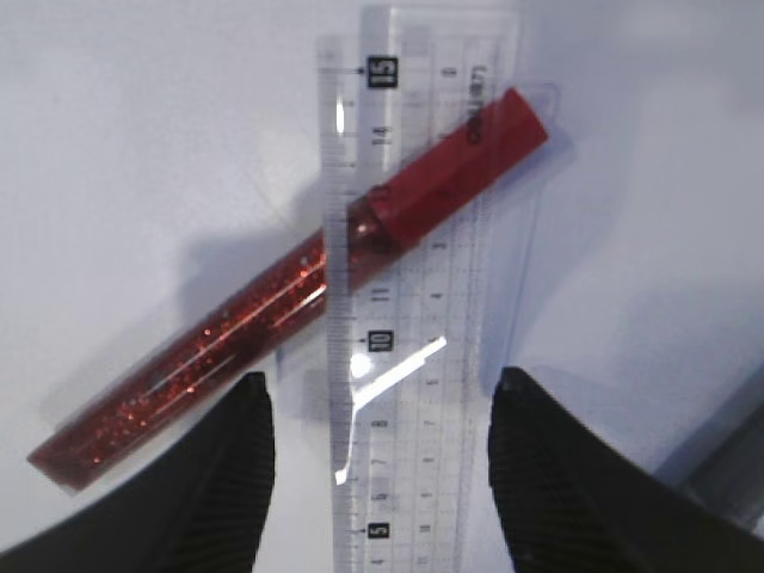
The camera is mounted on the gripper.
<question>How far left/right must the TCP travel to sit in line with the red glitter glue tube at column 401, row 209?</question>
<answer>right by 4 mm</answer>
